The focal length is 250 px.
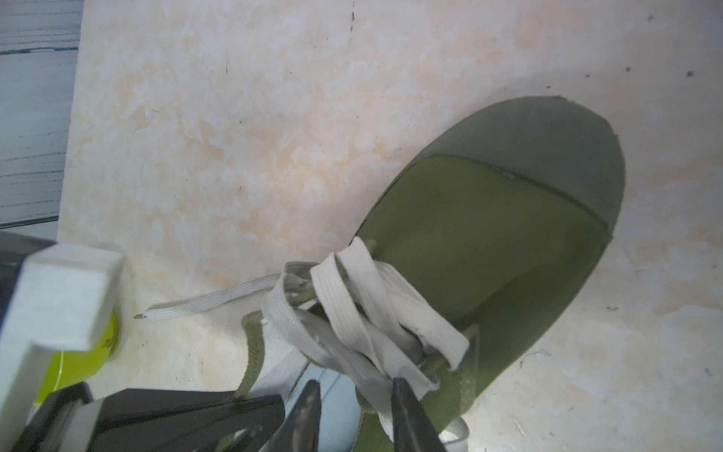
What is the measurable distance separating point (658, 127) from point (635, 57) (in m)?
0.036

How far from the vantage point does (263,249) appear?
0.219 metres

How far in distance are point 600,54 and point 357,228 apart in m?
0.162

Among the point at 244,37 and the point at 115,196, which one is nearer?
the point at 244,37

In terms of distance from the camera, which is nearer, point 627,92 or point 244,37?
point 627,92

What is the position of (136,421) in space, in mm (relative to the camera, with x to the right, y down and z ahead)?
(-87, 67, 99)

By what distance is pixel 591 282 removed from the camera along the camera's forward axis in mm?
133

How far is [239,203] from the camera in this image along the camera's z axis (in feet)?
0.762

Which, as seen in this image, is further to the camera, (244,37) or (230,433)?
(244,37)

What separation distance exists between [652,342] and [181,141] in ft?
1.267

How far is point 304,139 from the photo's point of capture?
206 millimetres

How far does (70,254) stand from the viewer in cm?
8.2

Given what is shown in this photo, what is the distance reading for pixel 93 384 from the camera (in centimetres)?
32.0

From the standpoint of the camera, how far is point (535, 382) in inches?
5.55

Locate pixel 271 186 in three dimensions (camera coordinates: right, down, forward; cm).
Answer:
(-7.4, -4.0, 21.8)

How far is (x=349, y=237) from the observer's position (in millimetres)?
187

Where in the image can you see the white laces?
(371, 321)

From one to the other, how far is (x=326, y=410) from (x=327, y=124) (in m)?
0.181
